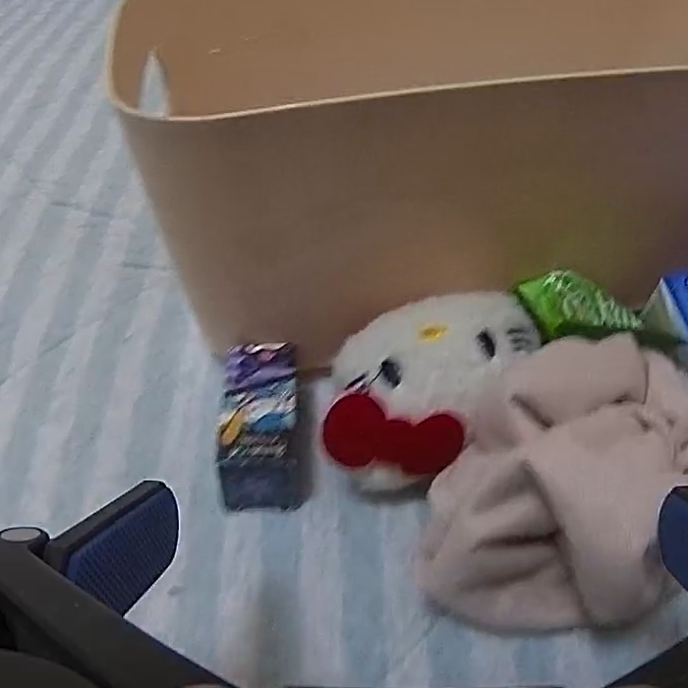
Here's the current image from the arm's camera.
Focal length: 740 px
Does the little purple box at (264, 426) have a width larger than 6 centimeters? (Y/N)

N.

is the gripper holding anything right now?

no, its jaws are open and there's nothing between them being gripped.

Distance from the little purple box at (264, 426) to the bunched-up pink cloth at (569, 499)?

10.0 centimeters.

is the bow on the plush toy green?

no, the bow on the plush toy is red.

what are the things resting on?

a light blue and white striped fabric

distance from camera to the tan tub at (500, 165)?

20.4 centimeters.

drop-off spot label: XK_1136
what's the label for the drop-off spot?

the drop-off spot label is XK_1136.

